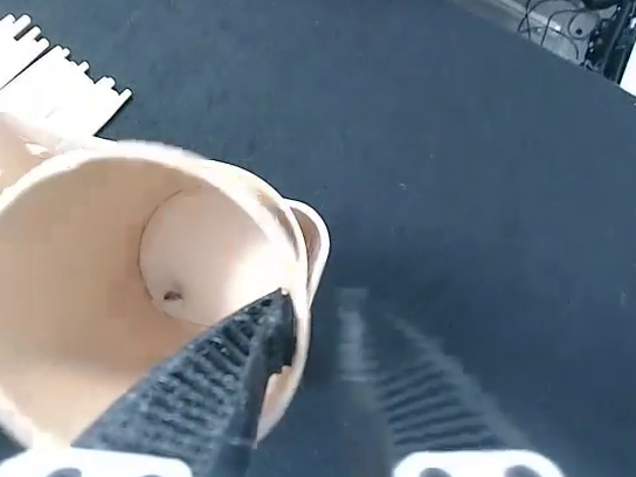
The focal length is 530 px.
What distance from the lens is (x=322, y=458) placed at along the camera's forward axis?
0.35m

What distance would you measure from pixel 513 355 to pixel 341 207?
6.40 inches

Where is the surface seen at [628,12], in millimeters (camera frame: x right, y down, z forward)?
(780, -568, 1306)

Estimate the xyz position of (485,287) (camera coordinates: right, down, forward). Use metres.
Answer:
(0.124, 0.036, 0.392)

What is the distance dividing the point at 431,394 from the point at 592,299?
0.35m

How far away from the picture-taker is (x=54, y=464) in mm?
78

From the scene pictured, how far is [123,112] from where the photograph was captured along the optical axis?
385 mm

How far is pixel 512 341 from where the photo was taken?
0.38 m

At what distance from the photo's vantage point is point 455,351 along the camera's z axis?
37.7cm

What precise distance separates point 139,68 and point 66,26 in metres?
0.07

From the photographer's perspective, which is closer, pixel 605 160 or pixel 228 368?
pixel 228 368

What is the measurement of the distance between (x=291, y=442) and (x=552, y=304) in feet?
0.70

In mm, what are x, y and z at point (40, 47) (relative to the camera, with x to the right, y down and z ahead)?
(-202, -139, 385)

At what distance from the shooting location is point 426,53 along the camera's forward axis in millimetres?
434

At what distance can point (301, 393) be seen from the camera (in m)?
0.36

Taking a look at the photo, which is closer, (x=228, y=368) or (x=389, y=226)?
(x=228, y=368)

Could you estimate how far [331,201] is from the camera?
39.5cm

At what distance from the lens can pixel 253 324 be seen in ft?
0.40

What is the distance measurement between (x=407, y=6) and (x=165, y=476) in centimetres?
44.0

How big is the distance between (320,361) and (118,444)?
285 millimetres

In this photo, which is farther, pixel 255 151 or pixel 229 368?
pixel 255 151
